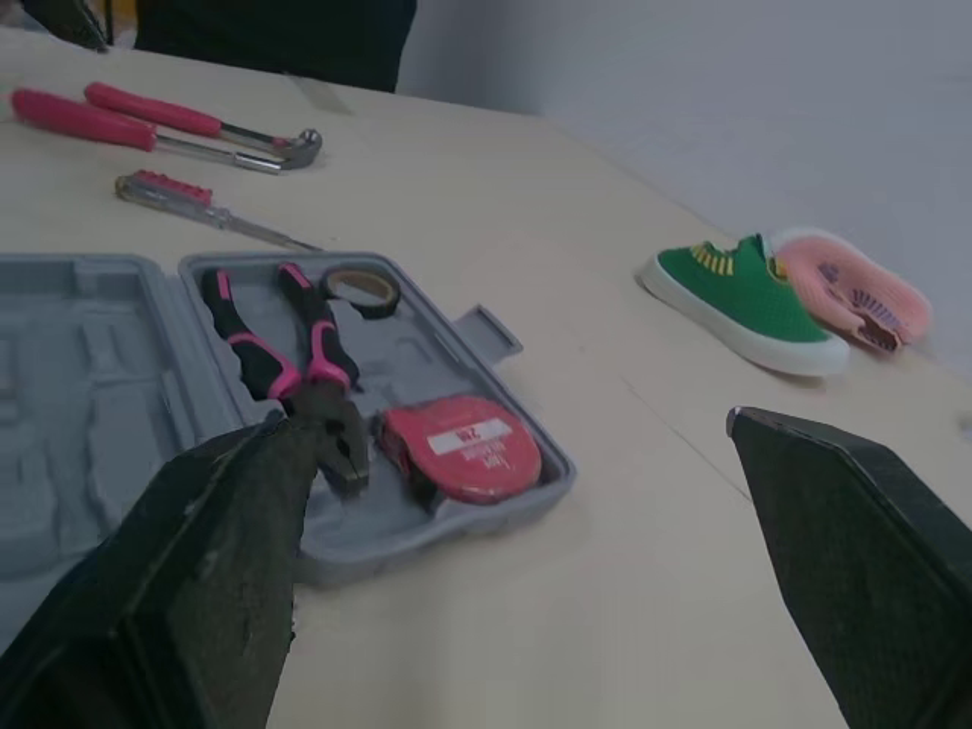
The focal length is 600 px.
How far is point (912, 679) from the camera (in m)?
0.060
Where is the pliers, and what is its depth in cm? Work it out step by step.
Position in the image: (315, 395)
Endpoints: (254, 395), (344, 350)
Span in the image = sqrt((344 - 254)^2 + (395 - 350)^2) = 101 px
Real span: about 4.5 cm
Distance from the camera = focal length * real span / span in the image = 600 * 4.5 / 101 = 26.7 cm
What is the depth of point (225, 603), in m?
0.062
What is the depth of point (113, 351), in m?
0.242
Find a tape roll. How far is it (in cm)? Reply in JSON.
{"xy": [362, 284], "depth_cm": 34.2}
